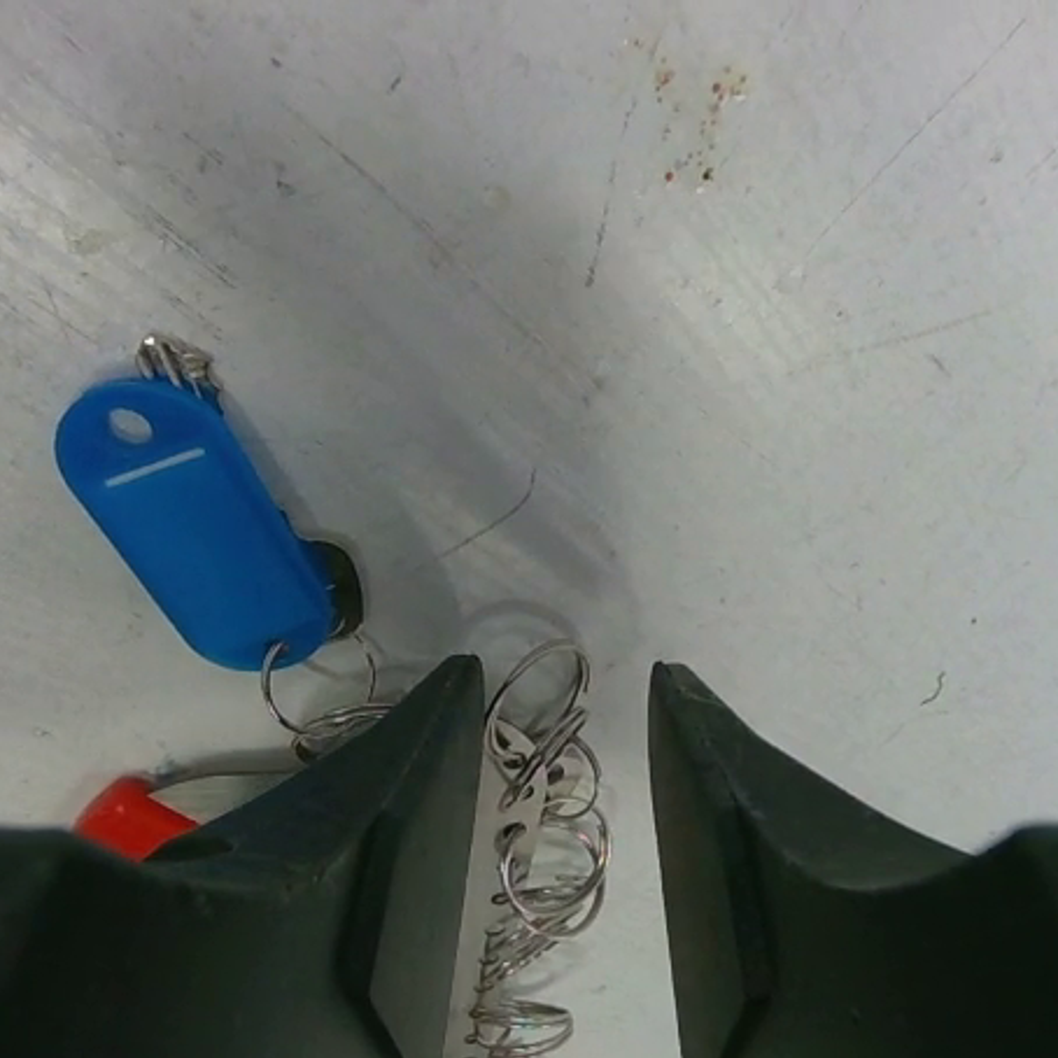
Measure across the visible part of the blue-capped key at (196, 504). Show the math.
Physical size: about 4.8 cm
Endpoints: (111, 384), (305, 658)
Size in pixels = sqrt((305 - 111)^2 + (658 - 384)^2) = 336 px
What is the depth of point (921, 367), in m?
0.149
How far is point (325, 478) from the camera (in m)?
0.129
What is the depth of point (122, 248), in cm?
10.5
